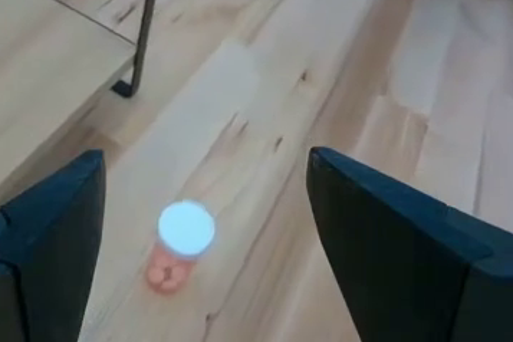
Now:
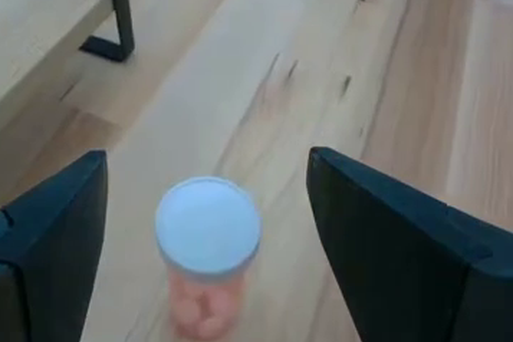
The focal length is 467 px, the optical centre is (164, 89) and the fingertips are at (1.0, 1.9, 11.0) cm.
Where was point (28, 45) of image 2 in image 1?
[77, 88]
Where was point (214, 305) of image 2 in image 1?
[173, 273]
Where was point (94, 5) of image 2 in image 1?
[123, 62]
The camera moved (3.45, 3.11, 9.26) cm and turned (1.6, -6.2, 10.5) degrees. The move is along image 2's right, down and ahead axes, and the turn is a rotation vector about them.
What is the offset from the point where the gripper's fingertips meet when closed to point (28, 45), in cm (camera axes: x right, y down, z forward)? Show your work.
Match in image 1: (77, 88)
Lens distortion: small
Corrected for the turn = (77, 88) rotated by (-1.6, 6.2, -10.5) degrees = (131, 112)
Disparity in x = 131 - 28 = 103 px
Pixels from centre = 131 - 164 = -33 px
Depth = (focal length × move right - pixels from centre × move ahead) / disparity = (467 × 3.45 - (-33) × 9.26) / 103 = (1611.15 - (-305.58)) / 103 = 1916.73 / 103 = 18.6 cm
Right of the camera = (x - centre x) × depth / focal length = (28 - 164) × 18.6 / 467 = -5.4 cm
Down from the camera = (y - centre y) × depth / focal length = (45 - 89) × 18.6 / 467 = -1.8 cm
Offset = (right, down, depth) - fingertips = (-5.4, -1.8, 18.6) - (1.0, 1.9, 11.0) = (-6.4, -3.7, 7.6) cm
Between the fingers? no
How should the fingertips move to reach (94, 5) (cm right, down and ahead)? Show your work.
Match in image 1: (123, 62)
Lens distortion: small
Corrected for the turn = (123, 62) rotated by (-1.6, 6.2, -10.5) degrees = (170, 78)
Disparity in x = 170 - 94 = 76 px
Pixels from centre = 170 - 164 = 6 px
Depth = (focal length × move right - pixels from centre × move ahead) / disparity = (467 × 3.45 - 6 × 9.26) / 76 = (1611.15 - 55.56) / 76 = 1555.59 / 76 = 20.5 cm
Right of the camera = (x - centre x) × depth / focal length = (94 - 164) × 20.5 / 467 = -3.1 cm
Down from the camera = (y - centre y) × depth / focal length = (5 - 89) × 20.5 / 467 = -3.7 cm
Offset = (right, down, depth) - fingertips = (-3.1, -3.7, 20.5) - (1.0, 1.9, 11.0) = (-4.1, -5.6, 9.5) cm
Between the fingers? no
